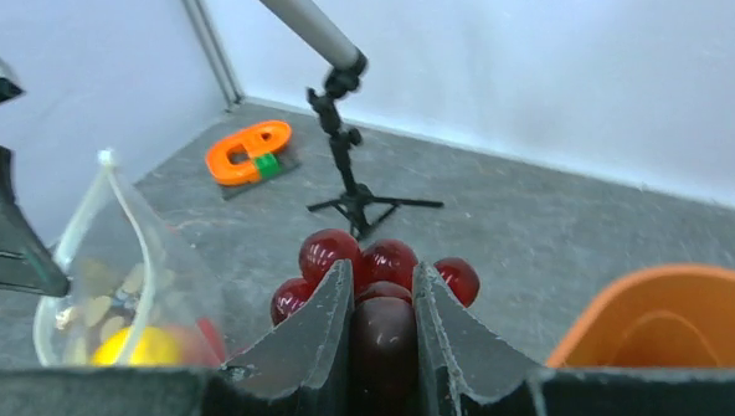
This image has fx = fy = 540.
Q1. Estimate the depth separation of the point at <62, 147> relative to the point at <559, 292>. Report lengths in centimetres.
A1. 33.0

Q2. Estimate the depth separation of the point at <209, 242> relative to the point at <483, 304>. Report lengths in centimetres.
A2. 18.1

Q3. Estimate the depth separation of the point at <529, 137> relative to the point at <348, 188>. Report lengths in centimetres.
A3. 9.9

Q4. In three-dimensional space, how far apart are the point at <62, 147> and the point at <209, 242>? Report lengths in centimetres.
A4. 34.2

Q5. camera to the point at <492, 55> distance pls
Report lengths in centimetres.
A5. 69.2

